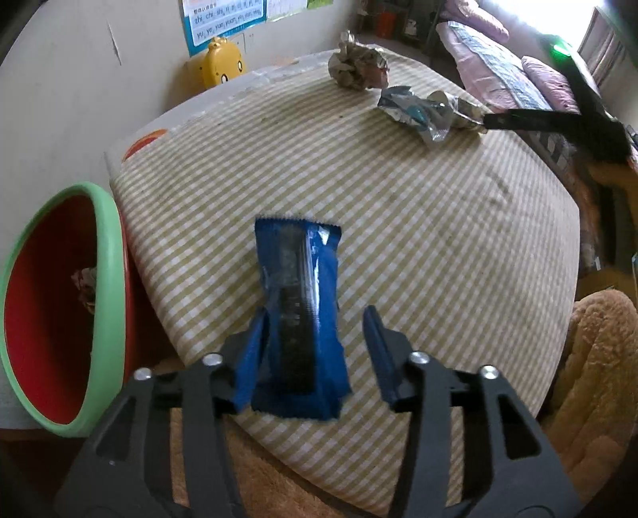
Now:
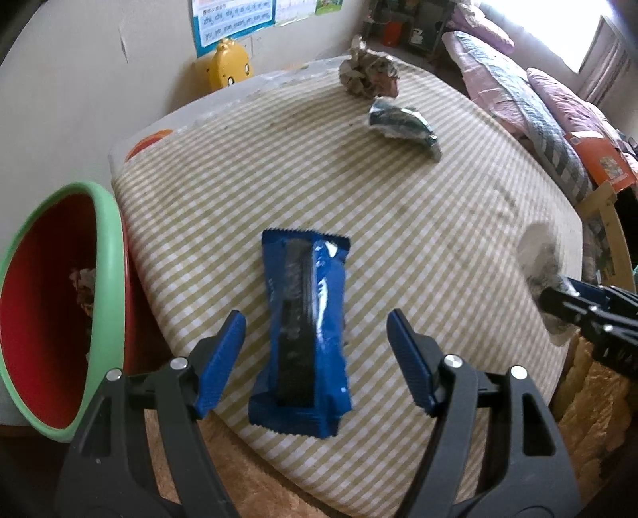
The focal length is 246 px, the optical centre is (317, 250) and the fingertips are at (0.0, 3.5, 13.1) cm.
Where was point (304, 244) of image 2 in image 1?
[297, 231]
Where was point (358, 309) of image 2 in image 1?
[349, 295]
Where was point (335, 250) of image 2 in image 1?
[326, 237]
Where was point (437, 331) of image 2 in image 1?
[429, 316]
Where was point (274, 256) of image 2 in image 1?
[267, 243]
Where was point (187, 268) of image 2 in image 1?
[183, 261]
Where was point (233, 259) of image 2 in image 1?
[227, 250]
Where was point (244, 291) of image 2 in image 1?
[239, 279]
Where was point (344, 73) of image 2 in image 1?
[333, 67]
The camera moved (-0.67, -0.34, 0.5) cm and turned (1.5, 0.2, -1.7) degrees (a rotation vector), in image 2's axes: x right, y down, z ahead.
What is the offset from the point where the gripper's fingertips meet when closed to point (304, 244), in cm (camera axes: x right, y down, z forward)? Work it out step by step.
In image 1: (297, 231)
Lens distortion: small
With the camera's turn undone = (297, 231) rotated by (-1.5, -0.2, 1.7) degrees = (297, 237)
Disparity in x = 297 - 304 = -7 px, too small to triangulate
Estimated depth ~ 13.7 cm
Right of the camera = (x - centre x) * depth / focal length = (304 - 317) * 13.7 / 246 = -0.7 cm
Down from the camera = (y - centre y) * depth / focal length = (244 - 250) * 13.7 / 246 = -0.3 cm
From the fingertips = (right, down, depth) - fingertips = (-0.7, -0.3, 13.7) - (0.0, 3.5, 13.1) = (-0.7, -3.8, 0.6) cm
Between the fingers? no
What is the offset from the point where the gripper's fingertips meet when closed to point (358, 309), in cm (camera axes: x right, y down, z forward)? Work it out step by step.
In image 1: (349, 295)
Lens distortion: small
With the camera's turn undone = (349, 295) rotated by (-1.5, -0.2, 1.7) degrees = (347, 303)
Disparity in x = 347 - 358 = -11 px
Pixels from centre = 347 - 317 = 30 px
Depth = (focal length * move right - pixels from centre * move ahead) / disparity = (246 * (-0.67) - 30 * 0.5) / (-11) = (-164.82 - 15) / (-11) = -179.82 / (-11) = 16.3 cm
Right of the camera = (x - centre x) * depth / focal length = (358 - 317) * 16.3 / 246 = 2.7 cm
Down from the camera = (y - centre y) * depth / focal length = (309 - 250) * 16.3 / 246 = 3.9 cm
From the fingertips = (right, down, depth) - fingertips = (2.7, 3.9, 16.3) - (0.0, 3.5, 13.1) = (2.7, 0.4, 3.2) cm
Between the fingers? no
